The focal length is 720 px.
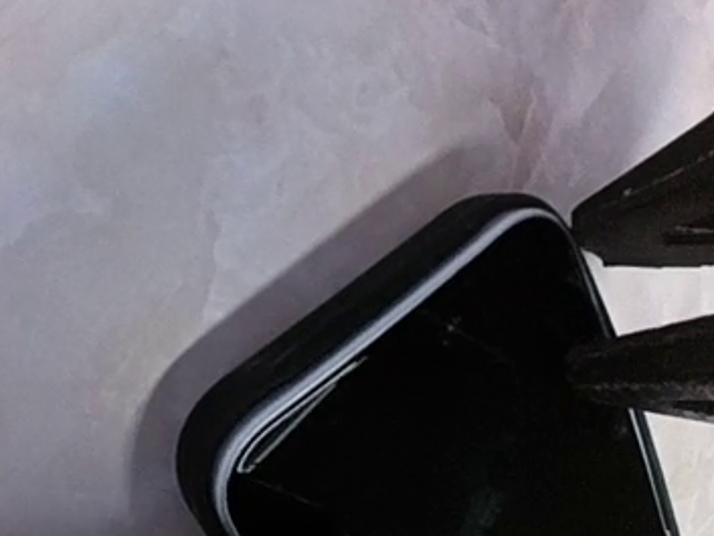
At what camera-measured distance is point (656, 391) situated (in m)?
0.098

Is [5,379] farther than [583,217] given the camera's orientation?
No

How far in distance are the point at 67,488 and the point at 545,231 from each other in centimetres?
7.1

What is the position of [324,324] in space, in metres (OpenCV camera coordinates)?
(-0.004, 0.007, 0.085)

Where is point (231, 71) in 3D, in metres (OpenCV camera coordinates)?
(-0.014, -0.022, 0.078)

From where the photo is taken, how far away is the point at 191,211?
0.077 metres

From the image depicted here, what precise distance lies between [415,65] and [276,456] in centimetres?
5.2

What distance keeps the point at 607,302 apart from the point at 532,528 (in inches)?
1.52

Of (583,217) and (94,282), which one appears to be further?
(583,217)

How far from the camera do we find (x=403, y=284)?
8.8 cm

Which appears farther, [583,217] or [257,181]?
[583,217]

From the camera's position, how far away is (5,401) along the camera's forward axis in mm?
68

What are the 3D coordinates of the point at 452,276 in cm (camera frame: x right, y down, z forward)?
(1.2, 0.1, 9.1)

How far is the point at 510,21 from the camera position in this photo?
0.326 ft

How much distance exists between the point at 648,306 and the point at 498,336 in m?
0.041

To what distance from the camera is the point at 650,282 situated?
0.393 ft

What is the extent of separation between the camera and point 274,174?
8.2 cm

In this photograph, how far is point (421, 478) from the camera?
9.1cm

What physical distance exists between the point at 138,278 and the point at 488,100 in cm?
5.4

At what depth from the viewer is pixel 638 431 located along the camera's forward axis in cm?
11.6

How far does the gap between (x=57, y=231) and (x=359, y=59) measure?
0.042 meters
